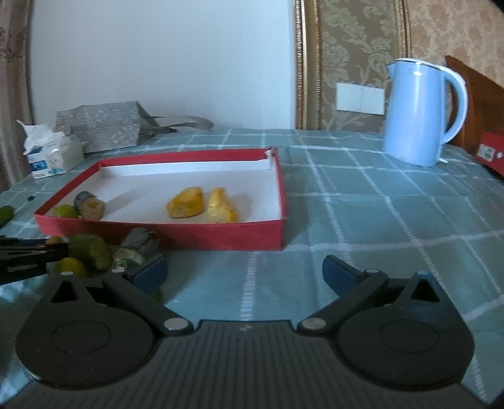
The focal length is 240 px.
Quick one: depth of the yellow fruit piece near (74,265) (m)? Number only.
0.159

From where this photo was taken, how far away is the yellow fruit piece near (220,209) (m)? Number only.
0.236

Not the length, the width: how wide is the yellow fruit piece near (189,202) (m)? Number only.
0.044

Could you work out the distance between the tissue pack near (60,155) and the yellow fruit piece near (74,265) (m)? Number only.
0.411

